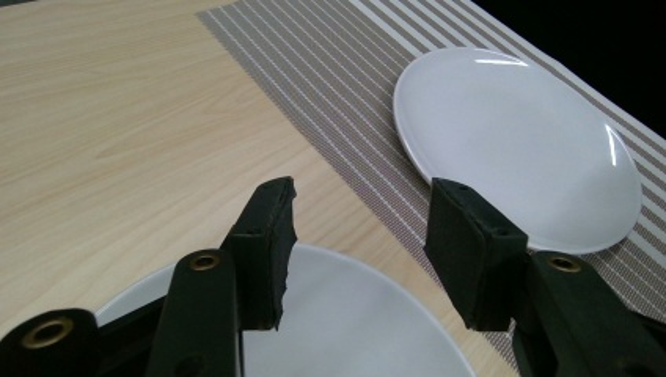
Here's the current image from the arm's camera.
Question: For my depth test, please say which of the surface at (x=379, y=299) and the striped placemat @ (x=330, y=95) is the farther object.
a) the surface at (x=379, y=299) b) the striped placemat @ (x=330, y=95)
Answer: b

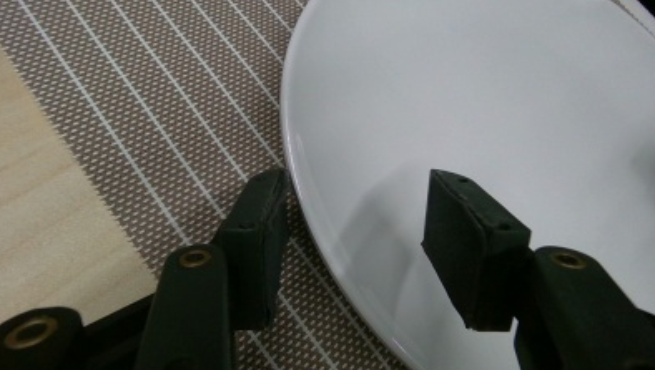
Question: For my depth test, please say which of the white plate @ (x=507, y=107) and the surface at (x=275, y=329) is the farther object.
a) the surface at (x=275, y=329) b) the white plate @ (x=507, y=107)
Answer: b

